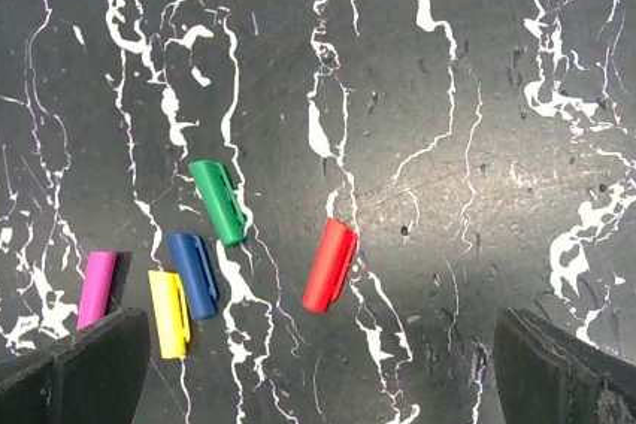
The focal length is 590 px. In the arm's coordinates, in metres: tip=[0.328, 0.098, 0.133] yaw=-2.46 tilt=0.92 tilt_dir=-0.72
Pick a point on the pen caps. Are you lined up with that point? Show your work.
Pen caps: pixel (330, 263)
Going straight down, the gripper lands at: (382, 295)
Error right in the picture ≈ -0.021 m
Error up in the picture ≈ 0.015 m
Picture right, in the arm's axes = (cos(yaw), sin(yaw)) = (cos(-2.46), sin(-2.46)) = (-0.777, -0.630)
Picture up, in the arm's axes = (-sin(yaw), cos(yaw)) = (0.630, -0.777)
Move = error right * picture right + error up * picture up = -0.021 * (-0.777, -0.630) + 0.015 * (0.630, -0.777) = (0.026, 0.002) m
Target = tip + move = (0.328, 0.098) + (0.026, 0.002) = (0.354, 0.100) m
Length of the move = sqrt(0.026^2 + 0.002^2) = 0.026 m
Lined up (within 0.02 m)? 0.026 >= 0.02, so no
